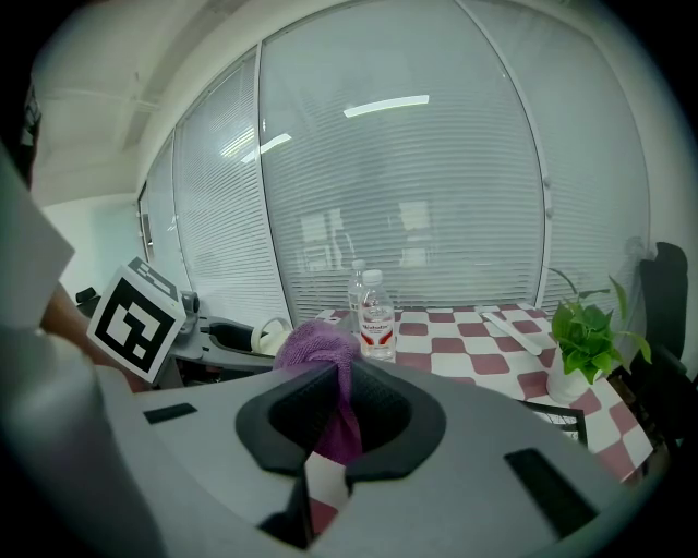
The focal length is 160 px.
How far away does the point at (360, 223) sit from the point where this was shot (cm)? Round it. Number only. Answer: 58
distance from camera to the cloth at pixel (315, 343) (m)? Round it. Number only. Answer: 0.11
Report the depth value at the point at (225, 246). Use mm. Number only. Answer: 817
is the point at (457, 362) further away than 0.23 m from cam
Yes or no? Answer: Yes.
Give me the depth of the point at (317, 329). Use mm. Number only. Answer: 115
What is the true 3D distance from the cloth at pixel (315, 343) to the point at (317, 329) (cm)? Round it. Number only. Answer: 1
